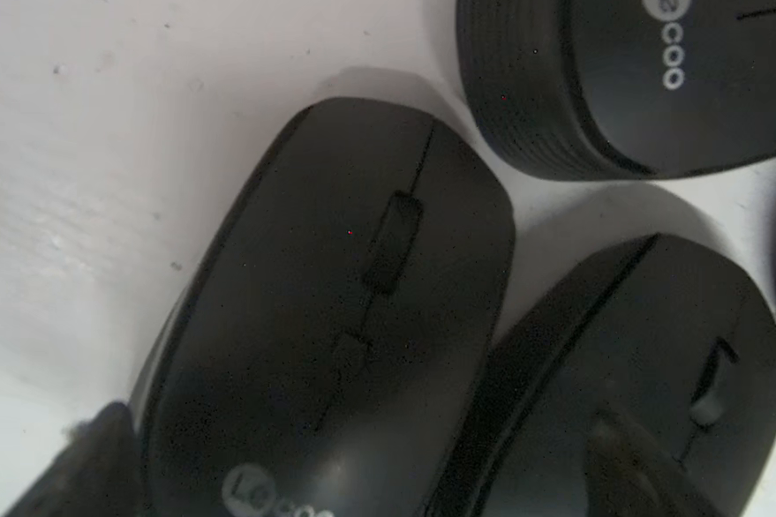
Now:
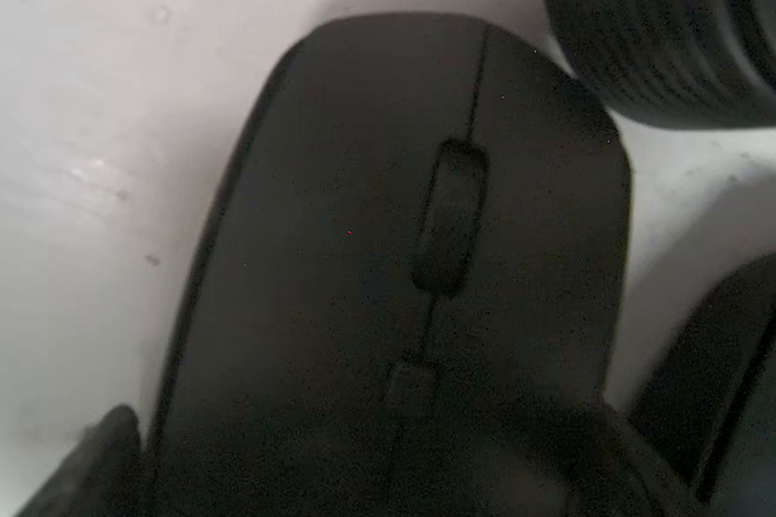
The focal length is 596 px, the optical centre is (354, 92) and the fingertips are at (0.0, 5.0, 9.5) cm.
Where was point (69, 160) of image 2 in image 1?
[119, 188]
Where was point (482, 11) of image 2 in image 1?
[422, 104]
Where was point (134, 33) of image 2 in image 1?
[176, 97]
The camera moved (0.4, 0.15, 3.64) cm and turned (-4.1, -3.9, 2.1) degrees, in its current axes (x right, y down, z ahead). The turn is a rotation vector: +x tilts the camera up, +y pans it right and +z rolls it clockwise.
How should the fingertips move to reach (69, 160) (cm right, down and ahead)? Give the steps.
Same point in image 1: (119, 188)
Lens distortion: small
Corrected for the turn = (119, 188) rotated by (4.1, 3.9, -2.1) degrees = (169, 150)
Shift in x = 169 - 69 = 100 px
Pixels from centre = 169 - 354 = -185 px
Depth = (focal length * move right - pixels from centre * move ahead) / shift = (596 * 0.4 - (-185) * 3.64) / 100 = (238.4 - (-673.4)) / 100 = 911.8 / 100 = 9.1 cm
Right of the camera = (x - centre x) * depth / focal length = (69 - 354) * 9.1 / 596 = -4.4 cm
Down from the camera = (y - centre y) * depth / focal length = (160 - 92) * 9.1 / 596 = 1.0 cm
From the fingertips = (right, down, depth) - fingertips = (-4.4, 1.0, 9.1) - (0.0, 5.0, 9.5) = (-4.4, -4.0, -0.4) cm
Would closing now pinch that exact spot? no
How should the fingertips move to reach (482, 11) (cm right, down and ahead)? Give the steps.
Same point in image 1: (422, 104)
Lens distortion: small, but non-square pixels can throw off triangulation
Depth: about 9.0 cm
Right of the camera = (x - centre x) * depth / focal length = (482 - 354) * 9.0 / 596 = 1.9 cm
Down from the camera = (y - centre y) * depth / focal length = (11 - 92) * 9.0 / 596 = -1.2 cm
From the fingertips = (right, down, depth) - fingertips = (1.9, -1.2, 9.0) - (0.0, 5.0, 9.5) = (1.9, -6.2, -0.5) cm
Would closing now pinch that exact spot? no
